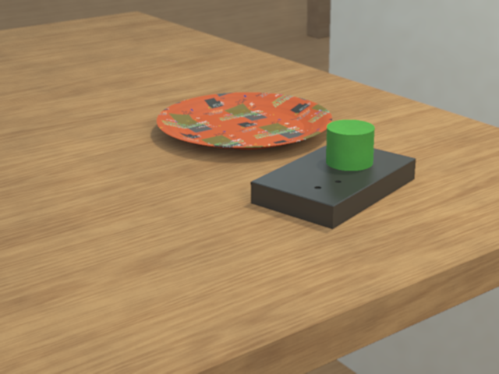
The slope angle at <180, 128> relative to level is 24 degrees.
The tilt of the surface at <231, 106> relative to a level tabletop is 21 degrees.
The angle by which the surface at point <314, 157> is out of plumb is 90 degrees.
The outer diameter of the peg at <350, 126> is 3.1 centimetres.
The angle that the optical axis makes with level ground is 23 degrees.
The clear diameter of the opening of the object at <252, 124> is 13.3 centimetres.
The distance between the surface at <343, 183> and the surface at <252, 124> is 16.5 centimetres.
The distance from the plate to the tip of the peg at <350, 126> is 2.5 centimetres.
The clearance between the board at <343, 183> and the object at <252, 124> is 2.4 centimetres.
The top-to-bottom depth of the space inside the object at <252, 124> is 0.9 centimetres.
